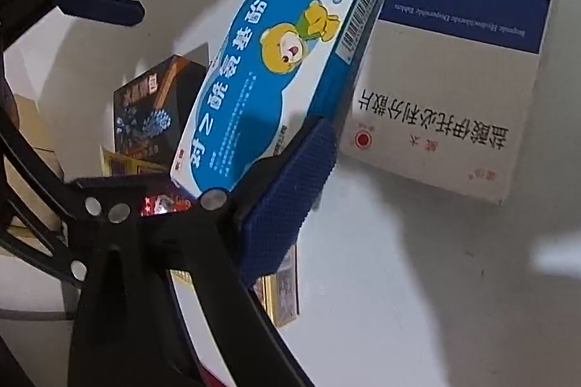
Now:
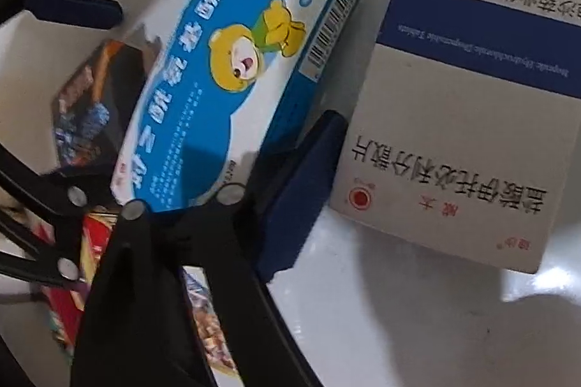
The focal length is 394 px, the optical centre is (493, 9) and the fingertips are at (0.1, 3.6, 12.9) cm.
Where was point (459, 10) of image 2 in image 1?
out of view
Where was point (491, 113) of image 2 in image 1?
[463, 67]
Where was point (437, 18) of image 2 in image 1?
out of view
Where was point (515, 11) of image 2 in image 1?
out of view
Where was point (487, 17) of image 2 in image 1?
out of view
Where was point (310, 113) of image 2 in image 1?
[345, 86]
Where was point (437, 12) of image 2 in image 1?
out of view
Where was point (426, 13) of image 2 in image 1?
out of view
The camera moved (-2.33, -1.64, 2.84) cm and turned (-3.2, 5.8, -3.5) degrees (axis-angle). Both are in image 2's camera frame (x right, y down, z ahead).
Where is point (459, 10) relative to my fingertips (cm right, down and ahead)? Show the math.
Same point in image 1: out of view, so can't triangulate
Estimated depth ≈ 11.0 cm
Right of the camera = (x - centre x) × depth / focal length = (459 - 493) × 11.0 / 394 = -0.9 cm
Down from the camera = (y - centre y) × depth / focal length = (10 - 9) × 11.0 / 394 = 0.0 cm
Offset = (right, down, depth) - fingertips = (-0.9, 0.0, 11.0) - (0.1, 3.6, 12.9) = (-1.0, -3.6, -1.9) cm
Between the fingers? no
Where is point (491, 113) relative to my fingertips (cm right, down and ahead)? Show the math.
Same point in image 1: (463, 67)
Lens distortion: small
Without the rotation = (463, 67) rotated by (3.2, -5.8, 3.5) degrees = (420, 42)
Shift in x = 420 - 491 = -71 px
Pixels from centre = 420 - 493 = -73 px
Depth = (focal length × move right - pixels from centre × move ahead) / shift = (394 × (-2.33) - (-73) × 2.84) / (-71) = (-918.02 - (-207.32)) / (-71) = -710.7 / (-71) = 10.0 cm
Right of the camera = (x - centre x) × depth / focal length = (491 - 493) × 10.0 / 394 = -0.1 cm
Down from the camera = (y - centre y) × depth / focal length = (113 - 9) × 10.0 / 394 = 2.6 cm
Offset = (right, down, depth) - fingertips = (-0.1, 2.6, 10.0) - (0.1, 3.6, 12.9) = (-0.2, -1.0, -2.9) cm
Between the fingers? maybe
